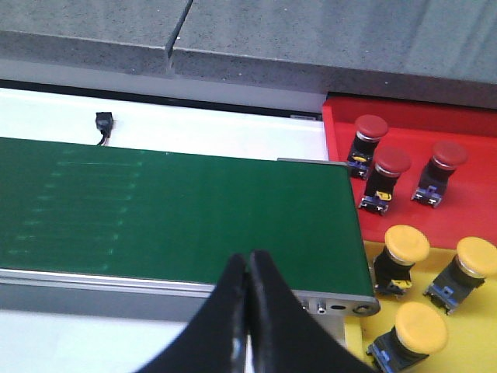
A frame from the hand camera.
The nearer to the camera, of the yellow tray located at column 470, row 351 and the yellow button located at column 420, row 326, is the yellow button.
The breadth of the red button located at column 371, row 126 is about 3.5 cm.
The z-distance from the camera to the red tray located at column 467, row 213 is 45.6 cm.
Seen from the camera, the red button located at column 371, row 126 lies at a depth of 43.9 cm.
